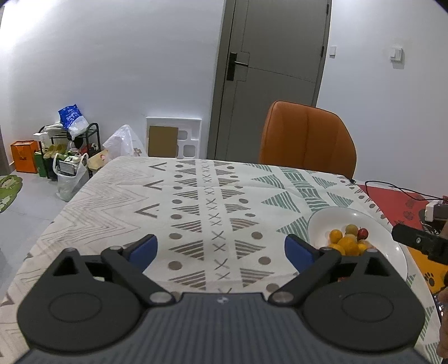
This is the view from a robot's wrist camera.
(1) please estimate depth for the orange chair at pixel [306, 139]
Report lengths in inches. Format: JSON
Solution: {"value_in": 31.4}
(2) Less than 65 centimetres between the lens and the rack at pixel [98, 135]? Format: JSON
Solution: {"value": false}
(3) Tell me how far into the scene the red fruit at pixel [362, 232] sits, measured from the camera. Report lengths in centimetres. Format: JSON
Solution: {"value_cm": 31.1}
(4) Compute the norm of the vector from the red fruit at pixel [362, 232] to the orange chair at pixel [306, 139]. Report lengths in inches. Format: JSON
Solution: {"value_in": 22.3}
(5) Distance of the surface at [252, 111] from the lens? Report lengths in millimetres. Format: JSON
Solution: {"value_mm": 1614}
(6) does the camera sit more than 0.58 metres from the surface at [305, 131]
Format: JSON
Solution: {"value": true}
